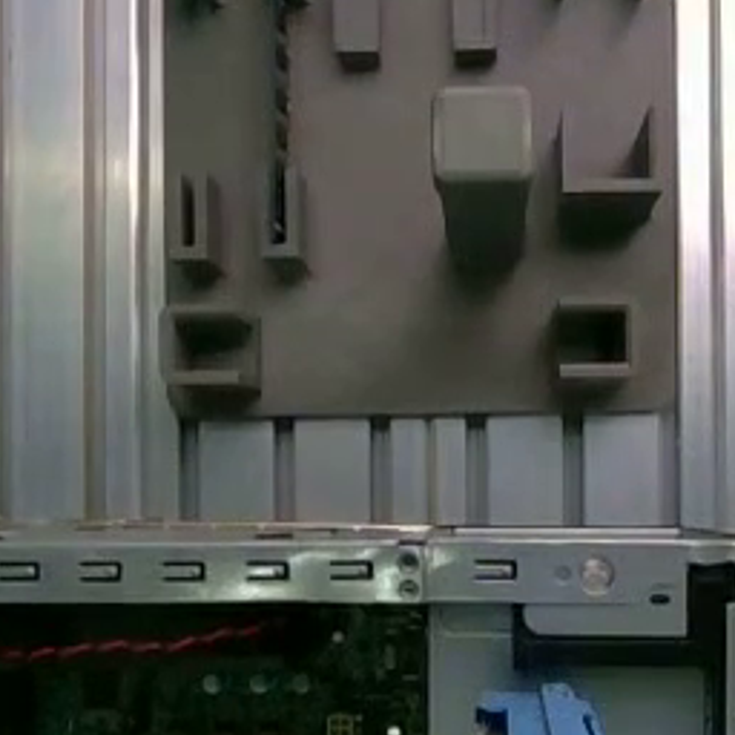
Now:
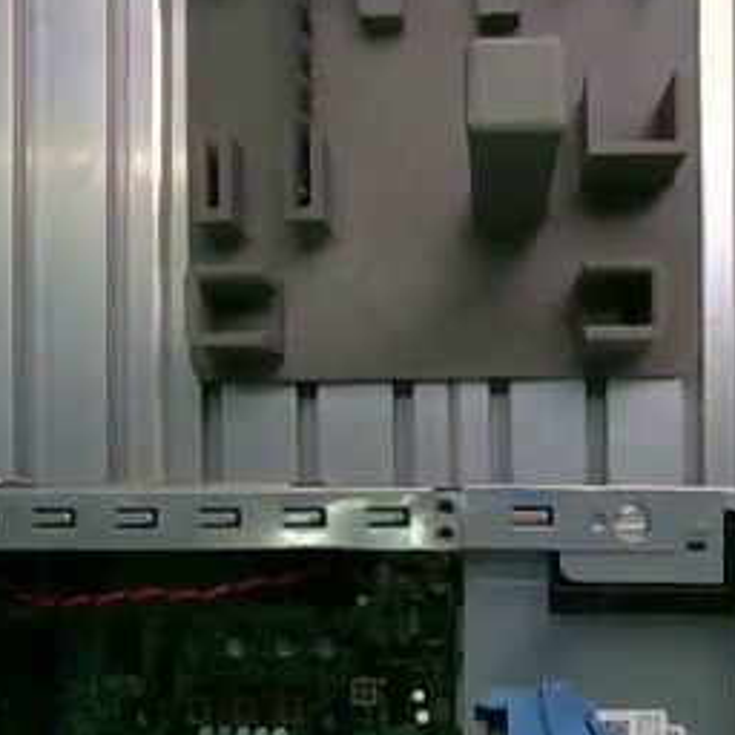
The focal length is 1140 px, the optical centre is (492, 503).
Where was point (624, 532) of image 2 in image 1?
[588, 585]
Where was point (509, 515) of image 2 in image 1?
[473, 568]
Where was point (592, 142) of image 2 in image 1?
[567, 179]
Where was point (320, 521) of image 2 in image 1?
[283, 574]
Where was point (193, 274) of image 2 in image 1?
[169, 311]
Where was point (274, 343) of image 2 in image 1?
[250, 379]
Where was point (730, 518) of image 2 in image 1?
[694, 571]
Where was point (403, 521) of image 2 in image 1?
[367, 574]
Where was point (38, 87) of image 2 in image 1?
[16, 122]
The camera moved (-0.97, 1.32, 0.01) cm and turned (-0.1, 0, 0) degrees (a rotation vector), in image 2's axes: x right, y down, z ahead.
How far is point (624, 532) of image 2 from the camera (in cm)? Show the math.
Same point in image 1: (588, 585)
Lens distortion: small
With the camera's turn undone = (588, 585) rotated by (0.1, 0, 0) degrees = (588, 583)
Shift in y = 583 − 532 = 51 px
Pixels from centre = 583 − 503 = 80 px
Depth = (focal length × move down − pixels from centre × move ahead) ÷ shift = (1140 × 1.32 − 80 × 0.01) ÷ 51 = (1504.8 − 0.8) ÷ 51 = 1504 ÷ 51 = 29.5 cm
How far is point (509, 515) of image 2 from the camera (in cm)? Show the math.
Same point in image 1: (473, 568)
Lens distortion: small
With the camera's turn undone = (473, 568) rotated by (0.1, 0, 0) degrees = (473, 566)
Shift in y = 566 − 515 = 51 px
Pixels from centre = 566 − 503 = 63 px
Depth = (focal length × move down − pixels from centre × move ahead) ÷ shift = (1140 × 1.32 − 63 × 0.01) ÷ 51 = (1504.8 − 0.63) ÷ 51 = 1504.17 ÷ 51 = 29.5 cm
